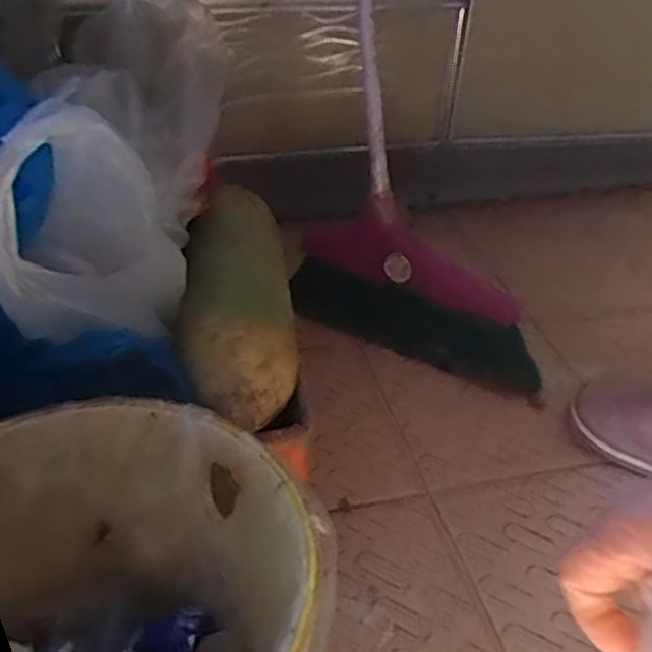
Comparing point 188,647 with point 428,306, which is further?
point 428,306

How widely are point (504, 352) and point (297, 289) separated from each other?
0.217 metres

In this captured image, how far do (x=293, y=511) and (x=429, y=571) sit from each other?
0.830ft

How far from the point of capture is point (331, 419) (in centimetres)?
65.2

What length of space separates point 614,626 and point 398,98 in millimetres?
650

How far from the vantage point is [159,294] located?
17.14 inches

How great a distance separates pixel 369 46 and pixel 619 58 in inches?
16.47

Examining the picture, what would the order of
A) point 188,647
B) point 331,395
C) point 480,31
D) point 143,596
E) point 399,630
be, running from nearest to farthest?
point 188,647 < point 143,596 < point 399,630 < point 331,395 < point 480,31

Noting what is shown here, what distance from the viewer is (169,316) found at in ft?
1.492

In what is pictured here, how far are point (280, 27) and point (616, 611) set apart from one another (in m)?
0.643

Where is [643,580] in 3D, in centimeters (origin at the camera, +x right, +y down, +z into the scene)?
(11.8, 9.4, 26.8)

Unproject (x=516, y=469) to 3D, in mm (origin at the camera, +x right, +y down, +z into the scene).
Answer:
(166, 125, 628)

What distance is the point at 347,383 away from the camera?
2.256 feet

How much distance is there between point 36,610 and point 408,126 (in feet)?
2.143

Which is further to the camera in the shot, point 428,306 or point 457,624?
point 428,306

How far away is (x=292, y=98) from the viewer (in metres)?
0.787

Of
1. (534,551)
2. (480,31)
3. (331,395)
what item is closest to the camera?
(534,551)

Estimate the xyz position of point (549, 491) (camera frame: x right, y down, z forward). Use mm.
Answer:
(189, 140, 608)

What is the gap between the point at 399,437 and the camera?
0.646 metres

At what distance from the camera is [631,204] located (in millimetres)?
1040

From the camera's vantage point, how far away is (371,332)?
0.728 meters

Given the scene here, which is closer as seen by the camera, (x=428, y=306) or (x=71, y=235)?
(x=71, y=235)

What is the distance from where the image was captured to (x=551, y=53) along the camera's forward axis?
868 millimetres
